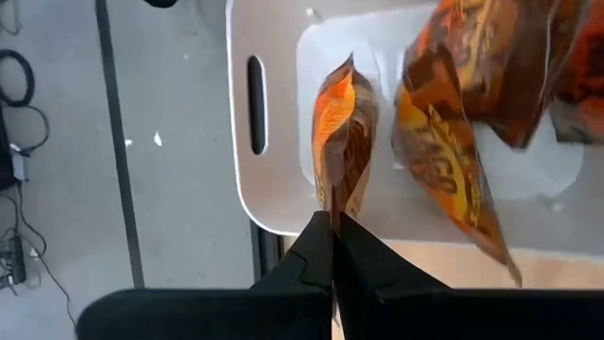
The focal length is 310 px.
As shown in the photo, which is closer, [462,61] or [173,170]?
[462,61]

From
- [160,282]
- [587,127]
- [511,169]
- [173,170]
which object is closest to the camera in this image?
[587,127]

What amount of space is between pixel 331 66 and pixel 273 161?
0.081 m

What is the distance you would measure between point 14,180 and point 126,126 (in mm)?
835

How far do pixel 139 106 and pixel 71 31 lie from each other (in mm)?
492

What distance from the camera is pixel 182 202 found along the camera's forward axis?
1.348 metres

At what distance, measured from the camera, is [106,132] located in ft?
4.677

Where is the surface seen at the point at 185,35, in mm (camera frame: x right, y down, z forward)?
(-456, -527, 1209)

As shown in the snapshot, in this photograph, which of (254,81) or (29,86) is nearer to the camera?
(254,81)

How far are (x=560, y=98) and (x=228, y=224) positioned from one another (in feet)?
4.064

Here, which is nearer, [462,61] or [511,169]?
[462,61]

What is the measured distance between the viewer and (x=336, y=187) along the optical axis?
0.358 feet

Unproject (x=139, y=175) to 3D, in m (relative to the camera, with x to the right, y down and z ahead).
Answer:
(-0.743, 0.024, 1.404)

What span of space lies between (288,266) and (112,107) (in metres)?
1.607

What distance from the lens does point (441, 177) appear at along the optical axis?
0.132 m

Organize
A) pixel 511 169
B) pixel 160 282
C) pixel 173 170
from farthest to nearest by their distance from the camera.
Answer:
pixel 160 282, pixel 173 170, pixel 511 169

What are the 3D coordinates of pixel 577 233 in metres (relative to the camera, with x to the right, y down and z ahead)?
(0.123, 0.028, 0.135)

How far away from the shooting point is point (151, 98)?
1.314 meters

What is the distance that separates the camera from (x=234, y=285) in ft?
4.345

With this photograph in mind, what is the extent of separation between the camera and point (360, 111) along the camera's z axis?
13.5cm

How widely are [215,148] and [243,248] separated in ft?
1.403

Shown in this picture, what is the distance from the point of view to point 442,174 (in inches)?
5.18

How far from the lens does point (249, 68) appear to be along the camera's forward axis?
176 millimetres
